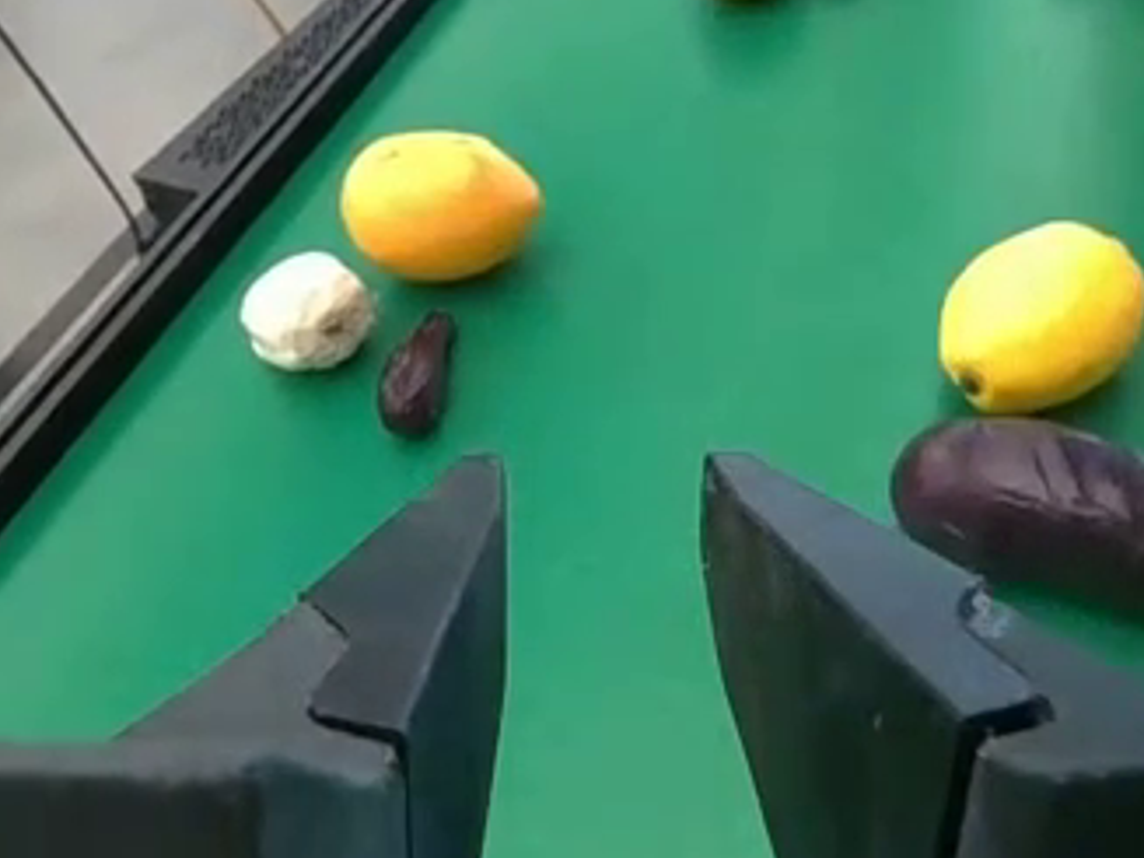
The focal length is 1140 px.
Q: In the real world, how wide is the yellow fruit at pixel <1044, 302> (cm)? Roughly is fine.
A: 6 centimeters
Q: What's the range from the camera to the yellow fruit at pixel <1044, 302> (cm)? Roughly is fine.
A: 33 centimeters
